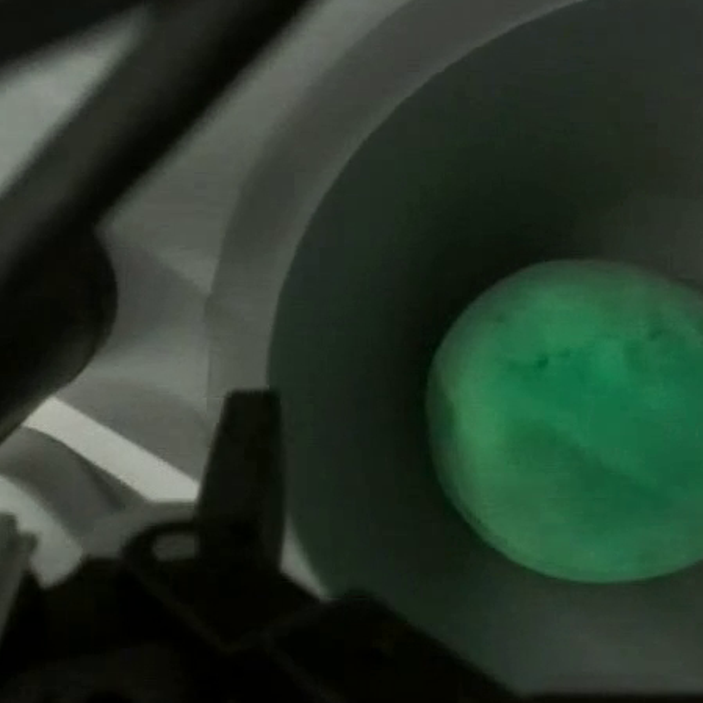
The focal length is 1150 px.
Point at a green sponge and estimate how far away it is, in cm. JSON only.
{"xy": [606, 437], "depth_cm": 19.4}
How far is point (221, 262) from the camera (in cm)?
19.7
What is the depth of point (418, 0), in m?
0.179
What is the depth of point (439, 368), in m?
0.207
